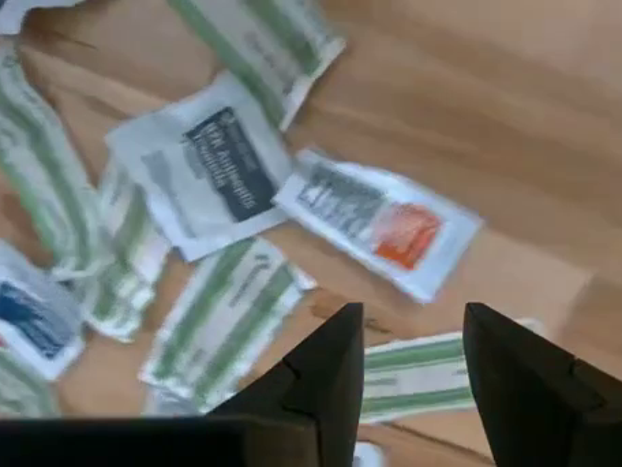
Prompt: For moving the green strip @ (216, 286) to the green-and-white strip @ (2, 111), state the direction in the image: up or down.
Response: Up.

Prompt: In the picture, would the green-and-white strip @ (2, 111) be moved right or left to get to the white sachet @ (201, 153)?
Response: Right.

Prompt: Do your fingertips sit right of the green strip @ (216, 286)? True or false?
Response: True.

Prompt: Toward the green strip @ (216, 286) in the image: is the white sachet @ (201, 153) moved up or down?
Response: Down.

